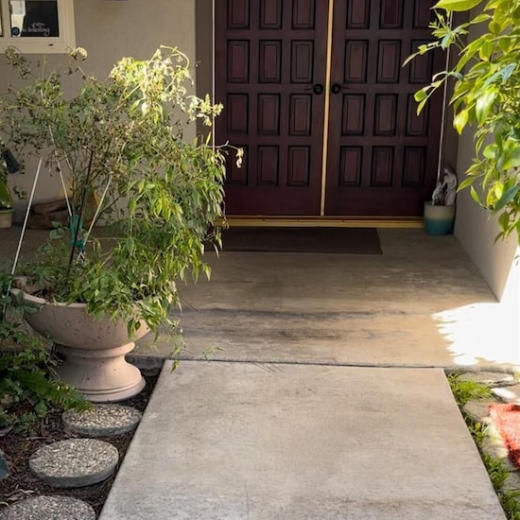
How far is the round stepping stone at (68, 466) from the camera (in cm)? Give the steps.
Endpoints: (28, 464), (119, 461)
True size ≈ 31.3 cm
Size in the image = √((119 - 28)² + (464 - 461)²) = 91 px
Focal length ≈ 860 px
Distance from the camera = focal length · true size / size in the image = 860 · 31.3 / 91 = 295.8 cm
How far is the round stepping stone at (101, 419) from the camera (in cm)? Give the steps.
Endpoints: (62, 419), (140, 419)
True size ≈ 30.2 cm
Size in the image = 140 - 62 = 78 px
Distance from the camera = focal length · true size / size in the image = 860 · 30.2 / 78 = 333.0 cm
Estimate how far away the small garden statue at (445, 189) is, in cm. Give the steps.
Endpoints: (448, 168), (442, 205)
True size ≈ 28.4 cm
Size in the image = √((448 - 442)² + (205 - 168)²) = 37 px
Distance from the camera = focal length · true size / size in the image = 860 · 28.4 / 37 = 660.1 cm
